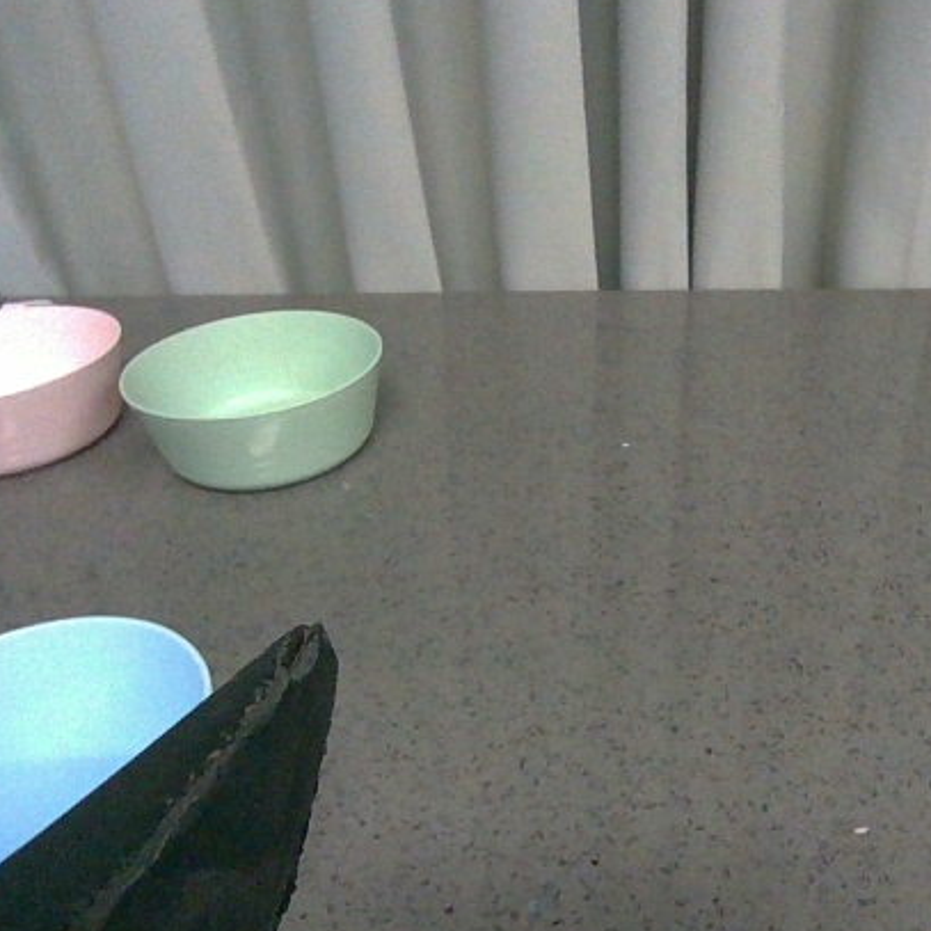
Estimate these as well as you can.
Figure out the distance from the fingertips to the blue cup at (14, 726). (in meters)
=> 0.195 meters.
